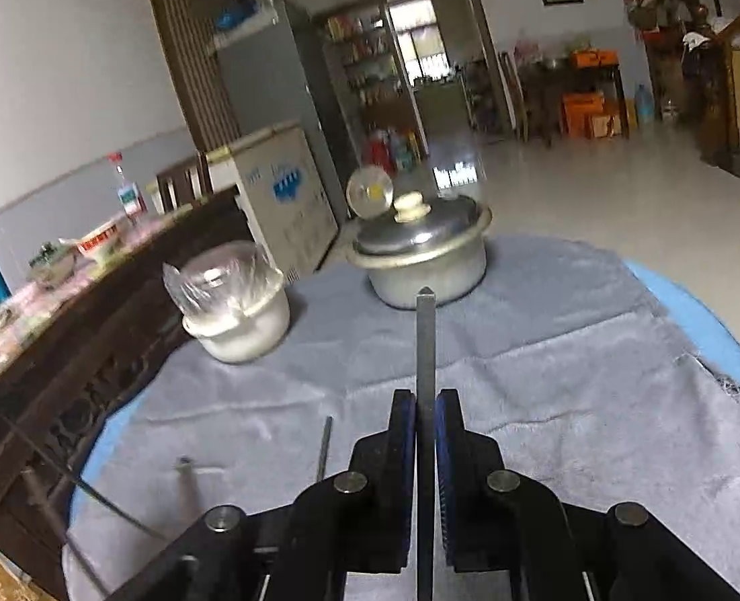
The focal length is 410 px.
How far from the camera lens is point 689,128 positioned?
295.9cm

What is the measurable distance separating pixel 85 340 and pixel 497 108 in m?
4.636

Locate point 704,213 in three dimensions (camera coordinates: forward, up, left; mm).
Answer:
(1607, 458, -1732)

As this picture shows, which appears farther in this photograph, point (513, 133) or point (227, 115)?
point (513, 133)

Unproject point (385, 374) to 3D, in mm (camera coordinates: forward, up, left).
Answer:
(480, -87, -17)

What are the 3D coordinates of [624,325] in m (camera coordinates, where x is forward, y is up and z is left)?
(0.402, -0.030, -0.284)

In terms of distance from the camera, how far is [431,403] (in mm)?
115

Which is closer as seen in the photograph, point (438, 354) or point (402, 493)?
point (402, 493)

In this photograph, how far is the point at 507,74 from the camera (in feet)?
12.326

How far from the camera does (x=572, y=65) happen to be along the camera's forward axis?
3.027m

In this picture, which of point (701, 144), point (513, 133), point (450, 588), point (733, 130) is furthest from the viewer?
point (513, 133)

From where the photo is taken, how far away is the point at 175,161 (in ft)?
7.161

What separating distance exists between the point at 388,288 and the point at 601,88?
397.7 centimetres

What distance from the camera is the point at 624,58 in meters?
3.357

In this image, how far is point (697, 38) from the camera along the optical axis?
1.621 meters

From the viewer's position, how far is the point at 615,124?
3.223 m

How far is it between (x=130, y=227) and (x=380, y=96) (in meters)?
3.963

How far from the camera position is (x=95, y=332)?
576mm

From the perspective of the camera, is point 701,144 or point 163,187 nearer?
point 163,187

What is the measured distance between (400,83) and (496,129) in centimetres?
124.3

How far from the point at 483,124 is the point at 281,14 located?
9.447 ft

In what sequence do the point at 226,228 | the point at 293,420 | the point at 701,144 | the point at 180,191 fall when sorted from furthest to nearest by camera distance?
the point at 701,144 → the point at 180,191 → the point at 226,228 → the point at 293,420

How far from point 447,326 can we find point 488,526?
0.458 m
